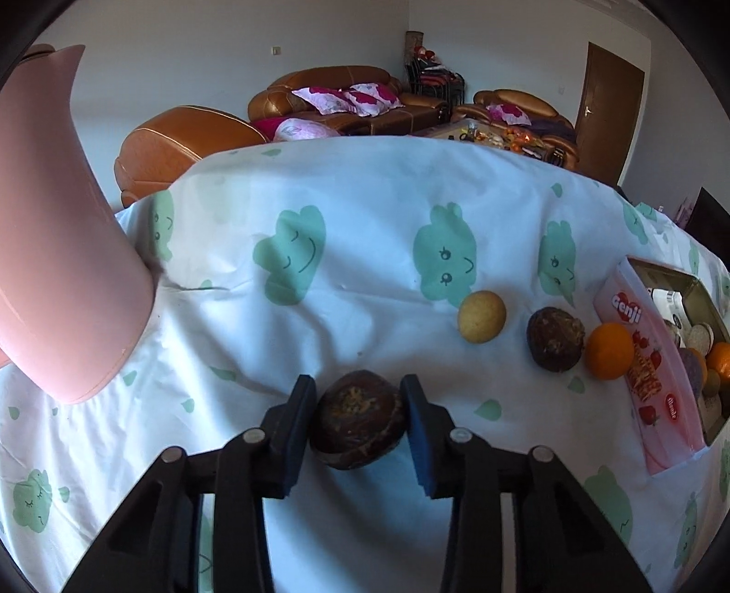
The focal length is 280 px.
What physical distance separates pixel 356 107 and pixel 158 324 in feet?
7.93

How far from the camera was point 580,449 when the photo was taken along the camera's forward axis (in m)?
0.10

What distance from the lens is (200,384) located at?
11.2 cm

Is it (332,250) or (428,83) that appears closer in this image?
(332,250)

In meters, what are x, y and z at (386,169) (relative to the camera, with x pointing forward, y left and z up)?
(0.164, -0.014, 0.080)

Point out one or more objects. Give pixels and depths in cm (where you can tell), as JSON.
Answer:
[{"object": "pink tin box", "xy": [649, 366]}, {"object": "tablecloth", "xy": [365, 237], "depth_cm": 16.5}, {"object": "pink kettle", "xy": [57, 256]}, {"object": "dark brown fruit", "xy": [358, 426], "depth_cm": 8.9}, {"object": "yellow fruit", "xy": [482, 316], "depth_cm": 13.3}]

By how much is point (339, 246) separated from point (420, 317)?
6.3 centimetres

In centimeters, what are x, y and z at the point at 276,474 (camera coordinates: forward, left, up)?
(6.3, 2.4, -4.8)

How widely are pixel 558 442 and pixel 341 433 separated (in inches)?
4.31

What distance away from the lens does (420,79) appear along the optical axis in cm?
292.8

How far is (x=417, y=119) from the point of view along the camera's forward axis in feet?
7.70

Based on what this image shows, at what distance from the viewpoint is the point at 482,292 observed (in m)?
0.14

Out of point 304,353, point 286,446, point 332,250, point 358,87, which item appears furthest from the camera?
point 358,87

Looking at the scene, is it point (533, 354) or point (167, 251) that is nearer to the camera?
point (533, 354)

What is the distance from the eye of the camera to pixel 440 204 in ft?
0.54

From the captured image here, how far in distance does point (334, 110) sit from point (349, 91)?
0.61 m

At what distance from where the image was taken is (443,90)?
2893 millimetres

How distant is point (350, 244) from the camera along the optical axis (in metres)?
0.17
